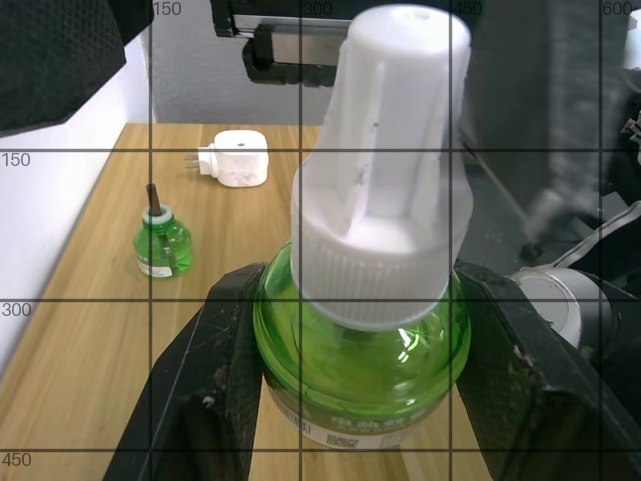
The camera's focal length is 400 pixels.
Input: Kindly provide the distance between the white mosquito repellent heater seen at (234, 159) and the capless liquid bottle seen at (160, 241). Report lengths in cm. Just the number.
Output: 13
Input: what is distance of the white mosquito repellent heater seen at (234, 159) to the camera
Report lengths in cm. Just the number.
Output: 38
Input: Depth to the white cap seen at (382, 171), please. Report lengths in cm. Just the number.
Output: 5
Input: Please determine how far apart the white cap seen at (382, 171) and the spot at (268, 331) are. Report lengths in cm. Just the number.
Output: 4
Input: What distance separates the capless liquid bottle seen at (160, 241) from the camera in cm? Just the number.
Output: 28
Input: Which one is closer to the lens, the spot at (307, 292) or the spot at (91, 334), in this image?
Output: spot at (307, 292)
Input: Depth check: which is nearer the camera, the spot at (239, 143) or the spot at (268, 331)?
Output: spot at (268, 331)
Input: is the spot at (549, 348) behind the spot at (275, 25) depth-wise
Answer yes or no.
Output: No
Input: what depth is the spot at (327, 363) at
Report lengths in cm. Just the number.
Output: 7
